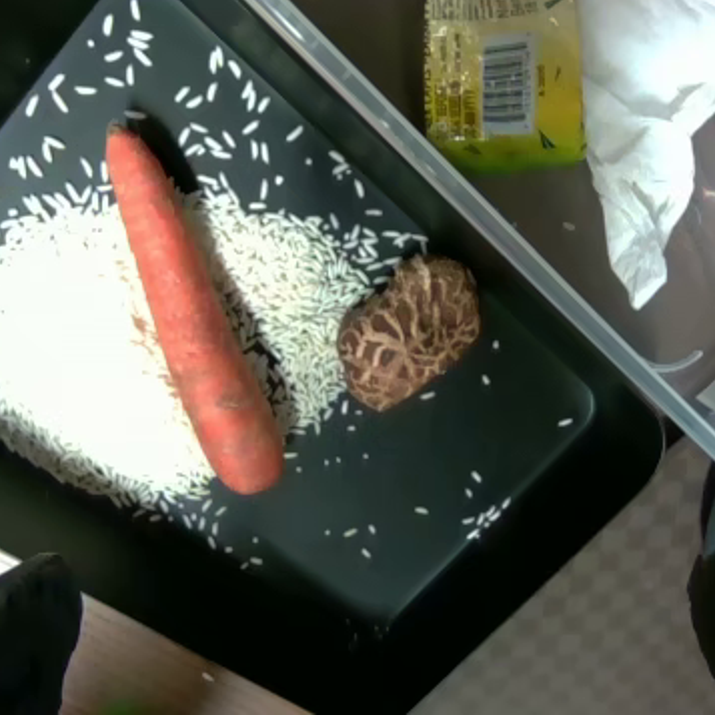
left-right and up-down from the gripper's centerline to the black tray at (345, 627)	Left by 1.9 centimeters / down by 18.0 centimeters.
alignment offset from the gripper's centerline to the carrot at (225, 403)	Left by 5.6 centimeters / down by 4.4 centimeters.
